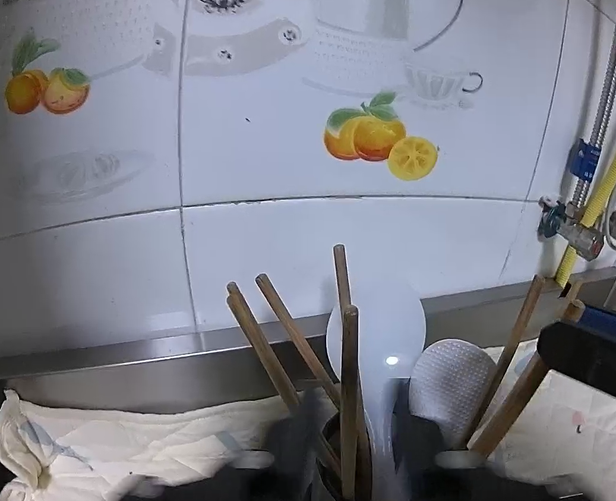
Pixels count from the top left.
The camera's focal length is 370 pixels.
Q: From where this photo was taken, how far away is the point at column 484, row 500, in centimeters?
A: 5.4 cm
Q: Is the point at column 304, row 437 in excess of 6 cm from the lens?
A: yep
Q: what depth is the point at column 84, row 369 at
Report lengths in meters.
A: 0.243 m
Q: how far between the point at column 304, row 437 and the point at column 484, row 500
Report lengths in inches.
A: 1.9 in
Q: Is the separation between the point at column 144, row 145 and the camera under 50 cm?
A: yep
